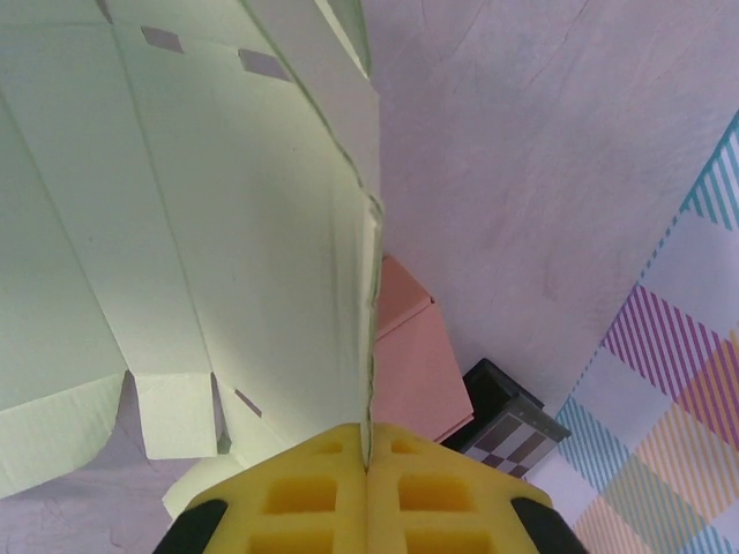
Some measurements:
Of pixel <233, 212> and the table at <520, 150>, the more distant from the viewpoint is the table at <520, 150>.
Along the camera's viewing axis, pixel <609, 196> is 33 centimetres out.
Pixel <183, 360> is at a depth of 21 centimetres.
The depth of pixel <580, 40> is 23 centimetres.
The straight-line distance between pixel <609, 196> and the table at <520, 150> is 12 centimetres.
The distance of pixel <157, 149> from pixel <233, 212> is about 4 centimetres.
